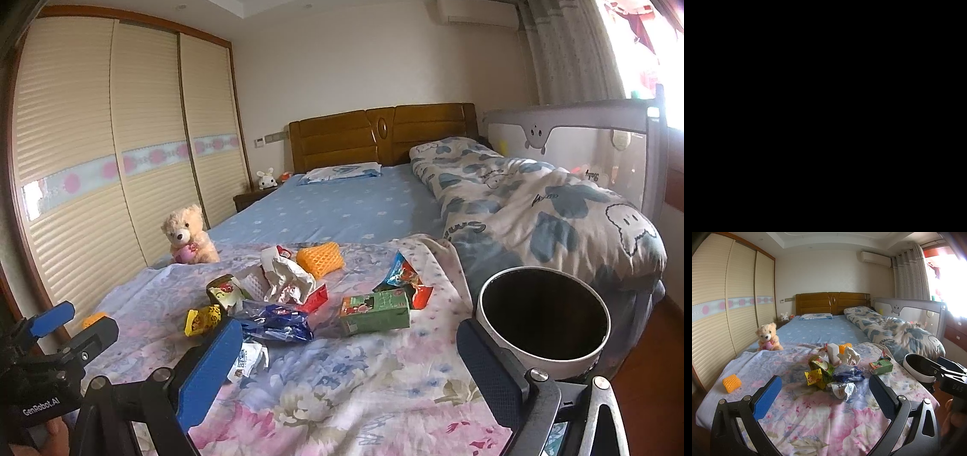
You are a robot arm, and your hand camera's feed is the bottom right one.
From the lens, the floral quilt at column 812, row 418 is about 20.5 cm away.
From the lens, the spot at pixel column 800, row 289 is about 224.1 cm away.
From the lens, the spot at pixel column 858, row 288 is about 216.9 cm away.
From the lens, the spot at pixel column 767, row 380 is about 33.6 cm away.
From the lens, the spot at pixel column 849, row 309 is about 210.8 cm away.
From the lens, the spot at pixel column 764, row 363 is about 45.0 cm away.
